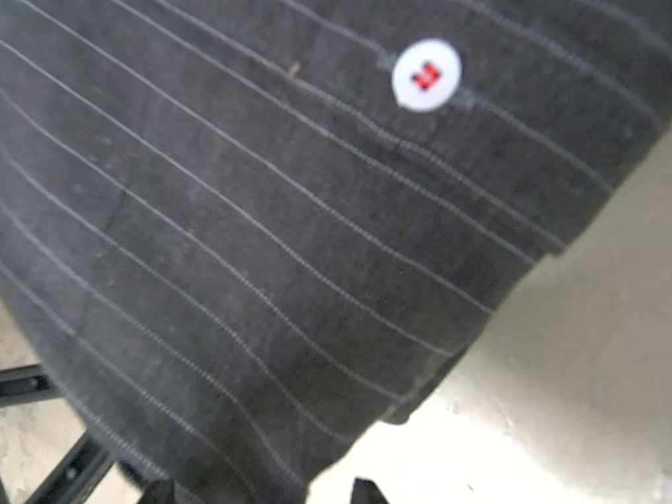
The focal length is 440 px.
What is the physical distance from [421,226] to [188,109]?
0.181 feet

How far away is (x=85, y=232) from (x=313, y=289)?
58 mm

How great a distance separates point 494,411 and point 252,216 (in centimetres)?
8.8

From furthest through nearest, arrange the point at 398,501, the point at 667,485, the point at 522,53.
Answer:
the point at 398,501 → the point at 667,485 → the point at 522,53

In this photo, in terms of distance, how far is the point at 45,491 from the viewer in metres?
0.102

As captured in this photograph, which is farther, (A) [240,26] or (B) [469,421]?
(B) [469,421]

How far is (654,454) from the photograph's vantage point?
11.9 centimetres

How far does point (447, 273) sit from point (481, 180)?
16 mm

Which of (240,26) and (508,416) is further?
(508,416)

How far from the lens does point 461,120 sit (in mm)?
83

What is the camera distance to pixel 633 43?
0.074 meters

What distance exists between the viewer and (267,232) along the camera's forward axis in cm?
9.1

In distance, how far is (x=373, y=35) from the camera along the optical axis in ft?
0.283

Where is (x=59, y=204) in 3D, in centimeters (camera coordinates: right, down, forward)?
(-7.0, -1.1, 10.2)

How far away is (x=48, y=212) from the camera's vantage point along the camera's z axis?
10.2 cm

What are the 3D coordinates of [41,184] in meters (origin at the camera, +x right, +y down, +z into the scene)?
(-0.078, -0.017, 0.106)

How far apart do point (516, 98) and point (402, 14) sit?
0.025m

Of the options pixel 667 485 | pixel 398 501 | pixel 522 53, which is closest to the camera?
pixel 522 53

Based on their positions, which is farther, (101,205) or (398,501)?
(398,501)

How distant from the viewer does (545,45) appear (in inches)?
3.06

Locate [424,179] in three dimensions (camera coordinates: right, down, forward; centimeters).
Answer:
(1.5, -1.2, 8.6)

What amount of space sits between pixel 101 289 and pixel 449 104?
0.084 metres

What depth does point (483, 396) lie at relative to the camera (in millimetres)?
133
